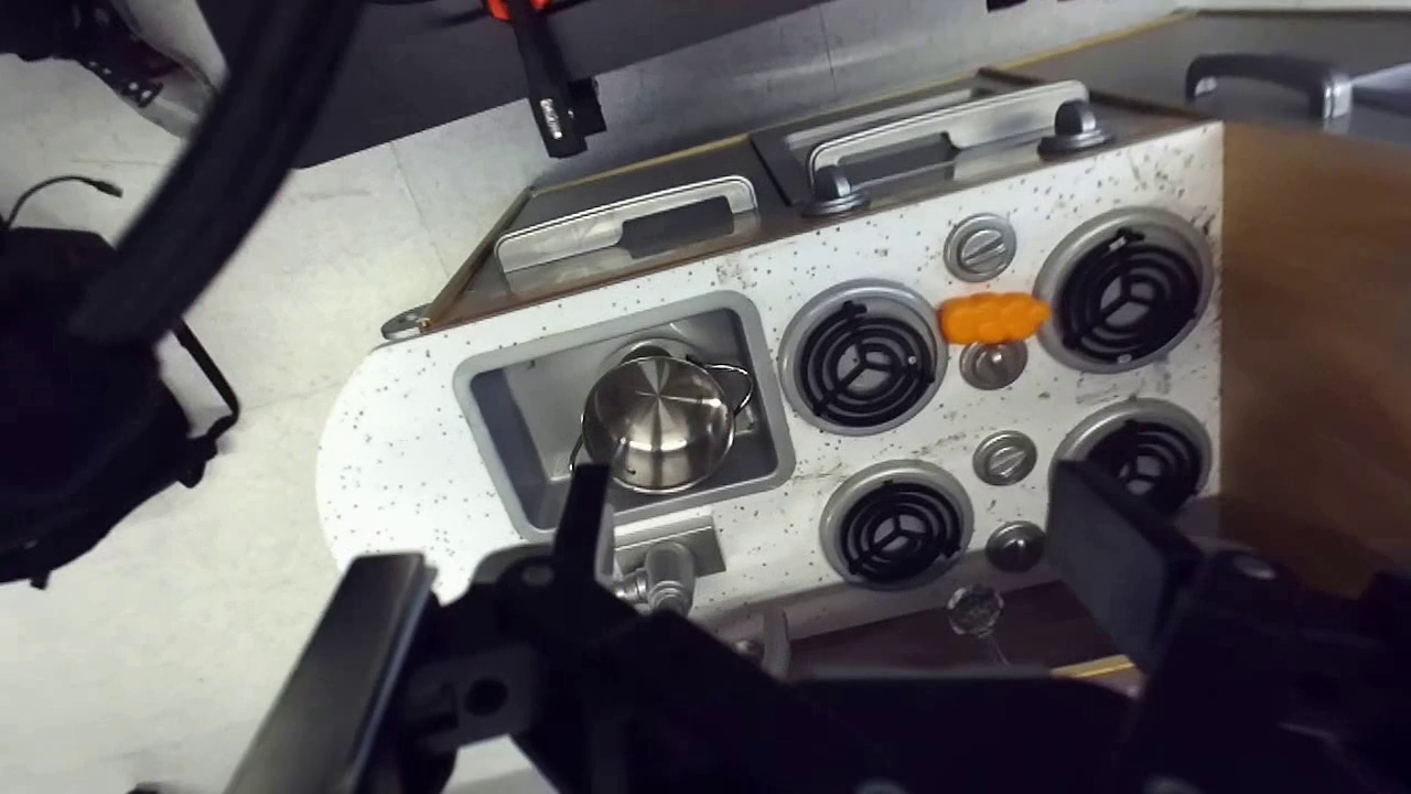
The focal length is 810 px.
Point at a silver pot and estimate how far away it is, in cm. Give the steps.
Location: (658, 415)
Endpoints: (585, 401), (732, 441)
Size in the image = sqrt((732 - 585)^2 + (441 - 401)^2) = 152 px
True size: about 13.3 cm
Depth = focal length * true size / size in the image = 810 * 13.3 / 152 = 70.9 cm
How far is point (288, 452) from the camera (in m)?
1.349
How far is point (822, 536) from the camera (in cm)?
73.8
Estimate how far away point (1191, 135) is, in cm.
58.6
